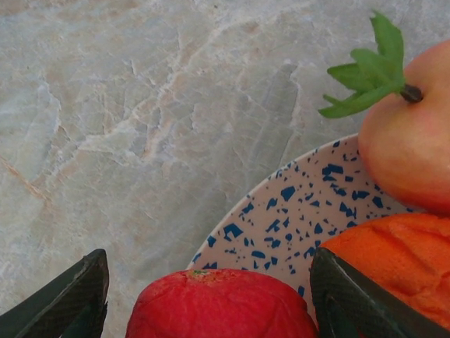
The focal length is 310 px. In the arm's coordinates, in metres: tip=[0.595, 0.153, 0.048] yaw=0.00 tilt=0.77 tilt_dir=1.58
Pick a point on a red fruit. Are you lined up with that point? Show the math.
Red fruit: pixel (220, 305)
Where the gripper would land if lowered vertically: (210, 265)
Error right in the image ≈ 0.003 m
Error up in the image ≈ -0.009 m
Image right, in the arm's axes = (cos(yaw), sin(yaw)) = (cos(0.00), sin(0.00)) = (1.000, 0.000)
Image up, in the arm's axes = (-sin(yaw), cos(yaw)) = (0.000, 1.000)
Move = error right * image right + error up * image up = 0.003 * (1.000, 0.000) + (-0.009) * (0.000, 1.000) = (0.003, -0.009) m
Goal = tip + move = (0.595, 0.153) + (0.003, -0.009) = (0.598, 0.144) m
Length of the move = sqrt(0.003^2 + (-0.009)^2) = 0.009 m
Lined up (within 0.02 m)? 0.009 < 0.02, so yes
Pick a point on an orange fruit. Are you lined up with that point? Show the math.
Orange fruit: pixel (388, 262)
Where the gripper would land if lowered vertically: (210, 265)
Error right in the image ≈ 0.049 m
Error up in the image ≈ 0.000 m
Image right, in the arm's axes = (cos(yaw), sin(yaw)) = (cos(0.00), sin(0.00)) = (1.000, 0.000)
Image up, in the arm's axes = (-sin(yaw), cos(yaw)) = (0.000, 1.000)
Move = error right * image right + error up * image up = 0.049 * (1.000, 0.000) + 0.000 * (0.000, 1.000) = (0.049, 0.000) m
Goal = tip + move = (0.595, 0.153) + (0.049, 0.000) = (0.644, 0.153) m
Length of the move = sqrt(0.049^2 + 0.000^2) = 0.049 m
Lined up (within 0.02 m)? 0.049 >= 0.02, so no
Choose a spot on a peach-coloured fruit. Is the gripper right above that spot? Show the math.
Peach-coloured fruit: pixel (411, 138)
Where the gripper would land if lowered vertically: (210, 265)
Error right in the image ≈ 0.062 m
Error up in the image ≈ 0.036 m
Image right, in the arm's axes = (cos(yaw), sin(yaw)) = (cos(0.00), sin(0.00)) = (1.000, 0.000)
Image up, in the arm's axes = (-sin(yaw), cos(yaw)) = (0.000, 1.000)
Move = error right * image right + error up * image up = 0.062 * (1.000, 0.000) + 0.036 * (0.000, 1.000) = (0.062, 0.036) m
Goal = tip + move = (0.595, 0.153) + (0.062, 0.036) = (0.657, 0.189) m
Length of the move = sqrt(0.062^2 + 0.036^2) = 0.072 m
Lined up (within 0.02 m)? 0.072 >= 0.02, so no
